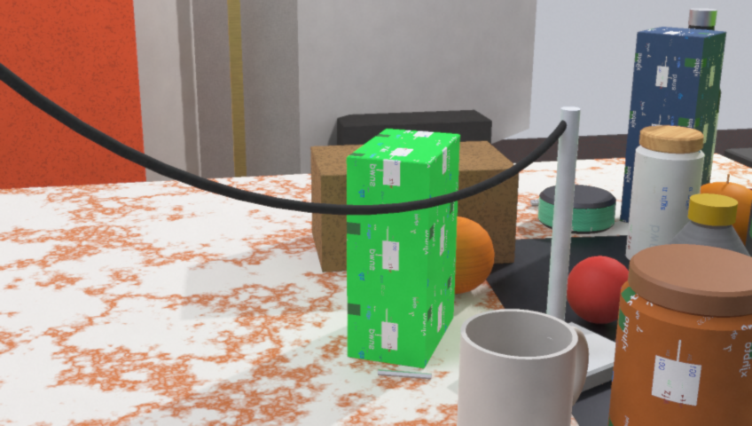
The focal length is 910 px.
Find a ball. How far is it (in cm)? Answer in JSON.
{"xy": [596, 288], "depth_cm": 74.2}
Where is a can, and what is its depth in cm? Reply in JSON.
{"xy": [585, 209], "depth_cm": 98.2}
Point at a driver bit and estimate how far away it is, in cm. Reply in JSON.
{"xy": [404, 374], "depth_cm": 67.9}
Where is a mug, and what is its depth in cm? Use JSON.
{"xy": [520, 379], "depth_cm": 51.5}
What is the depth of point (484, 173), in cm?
87.4
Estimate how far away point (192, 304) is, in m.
0.806
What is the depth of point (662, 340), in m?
0.499
